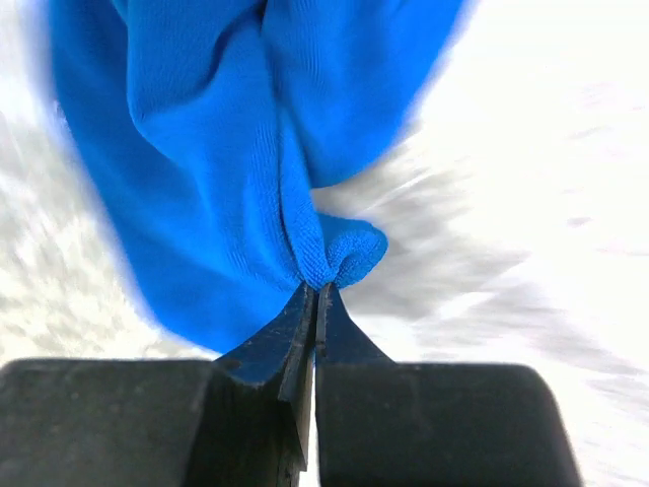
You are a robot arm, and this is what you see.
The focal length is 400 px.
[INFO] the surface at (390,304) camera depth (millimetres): 223
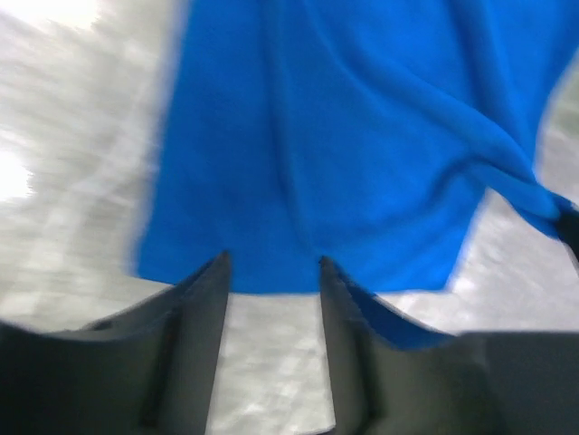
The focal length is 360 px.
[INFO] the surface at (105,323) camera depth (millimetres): 77
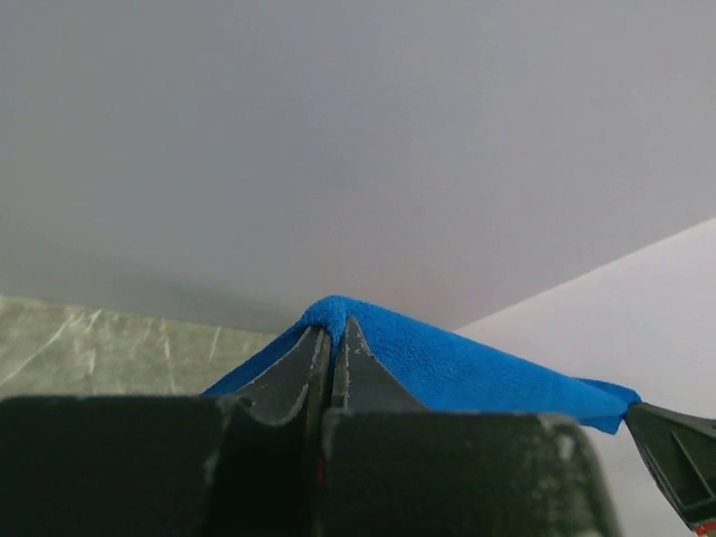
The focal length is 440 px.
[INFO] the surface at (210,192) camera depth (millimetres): 423
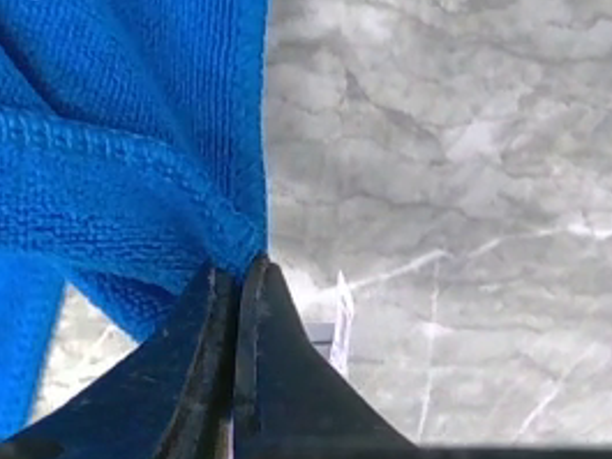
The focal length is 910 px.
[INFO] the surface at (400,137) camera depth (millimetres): 210
